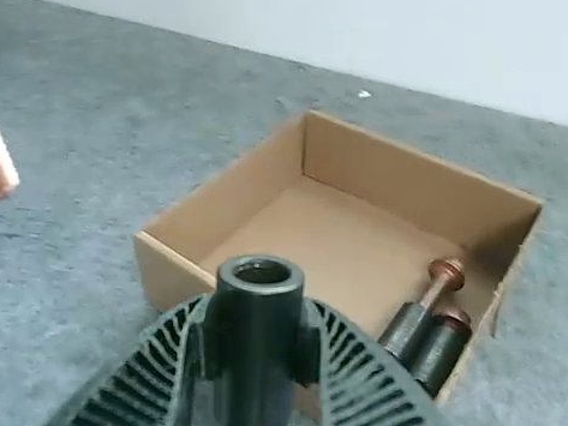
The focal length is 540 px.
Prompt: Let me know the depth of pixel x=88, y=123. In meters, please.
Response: about 0.427m

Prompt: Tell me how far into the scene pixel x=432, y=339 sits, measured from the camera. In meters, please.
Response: about 0.258m

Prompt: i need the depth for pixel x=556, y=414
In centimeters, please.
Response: about 24.7cm

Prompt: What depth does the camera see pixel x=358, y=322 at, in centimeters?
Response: about 28.2cm

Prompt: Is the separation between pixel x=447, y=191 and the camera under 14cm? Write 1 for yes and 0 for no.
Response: 0

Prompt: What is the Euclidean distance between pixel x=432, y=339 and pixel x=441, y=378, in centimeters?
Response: about 2.1cm

